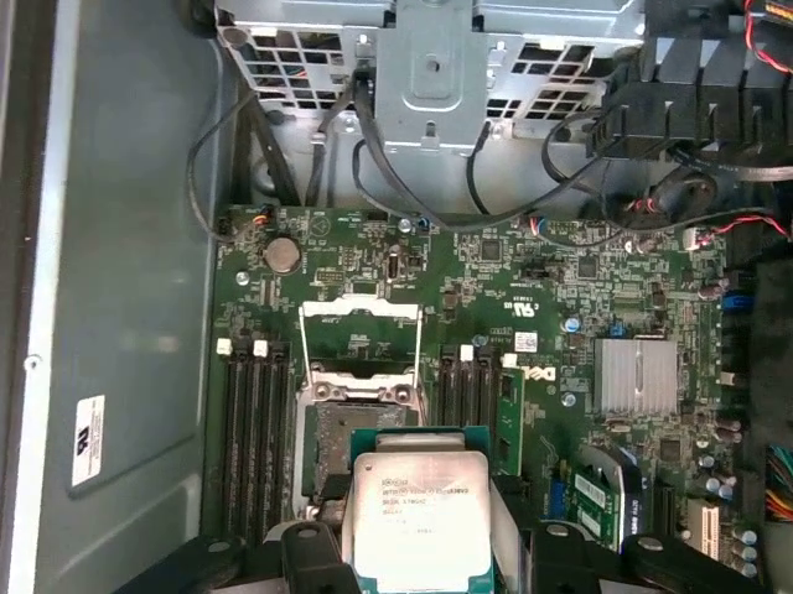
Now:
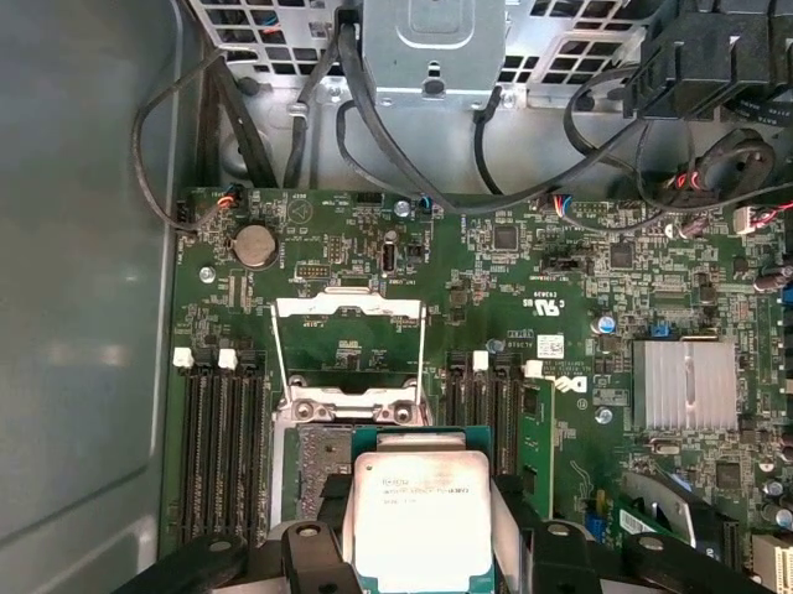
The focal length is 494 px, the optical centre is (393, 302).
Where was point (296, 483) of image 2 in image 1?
[315, 451]
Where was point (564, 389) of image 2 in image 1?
[536, 377]
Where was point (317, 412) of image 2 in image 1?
[333, 393]
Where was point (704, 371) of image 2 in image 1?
[652, 365]
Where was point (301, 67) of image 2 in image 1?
[322, 104]
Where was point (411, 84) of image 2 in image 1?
[413, 140]
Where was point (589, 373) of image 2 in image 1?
[557, 364]
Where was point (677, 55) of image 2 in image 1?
[623, 116]
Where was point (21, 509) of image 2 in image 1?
[119, 458]
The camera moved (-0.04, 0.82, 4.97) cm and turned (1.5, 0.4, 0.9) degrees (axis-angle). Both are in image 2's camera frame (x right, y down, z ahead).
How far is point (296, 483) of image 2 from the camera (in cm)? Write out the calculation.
Match in image 1: (315, 451)
Lens distortion: small
With the camera's turn undone = (315, 451) rotated by (-1.5, -0.4, -0.9) degrees = (313, 467)
Parallax in x = 313 - 296 = 17 px
Pixels from centre = 313 - 393 = -80 px
Depth = (focal length * move right - pixels from centre * move ahead) / parallax = (494 * (-0.04) - (-80) * 4.97) / 17 = (-19.76 - (-397.6)) / 17 = 377.84 / 17 = 22.2 cm
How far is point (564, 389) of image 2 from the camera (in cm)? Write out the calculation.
Match in image 1: (536, 377)
Lens distortion: small
With the camera's turn undone = (536, 377) rotated by (-1.5, -0.4, -0.9) degrees = (534, 388)
Parallax in x = 534 - 564 = -30 px
Pixels from centre = 534 - 393 = 141 px
Depth = (focal length * move right - pixels from centre * move ahead) / parallax = (494 * (-0.04) - 141 * 4.97) / (-30) = (-19.76 - 700.77) / (-30) = -720.53 / (-30) = 24.0 cm
